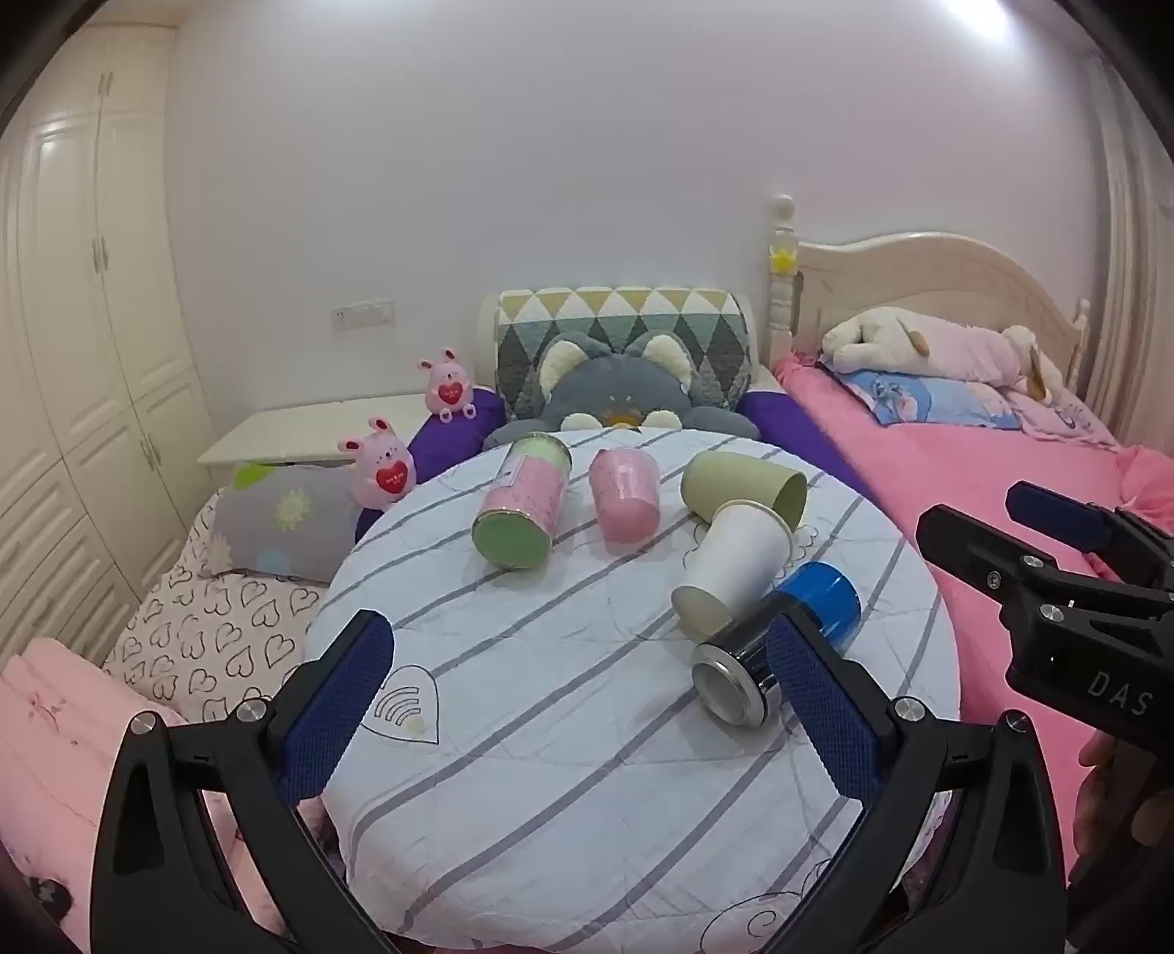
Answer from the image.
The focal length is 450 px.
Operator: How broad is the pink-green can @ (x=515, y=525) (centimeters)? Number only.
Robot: 6.3
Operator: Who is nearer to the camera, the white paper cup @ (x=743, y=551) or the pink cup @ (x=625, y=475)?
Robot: white paper cup
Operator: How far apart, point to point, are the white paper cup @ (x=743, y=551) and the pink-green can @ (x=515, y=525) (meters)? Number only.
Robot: 0.172
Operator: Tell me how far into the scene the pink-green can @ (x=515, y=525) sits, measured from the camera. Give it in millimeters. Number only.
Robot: 348
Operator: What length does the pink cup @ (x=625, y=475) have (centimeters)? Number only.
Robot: 8.5
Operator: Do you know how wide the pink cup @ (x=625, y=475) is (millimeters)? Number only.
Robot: 57
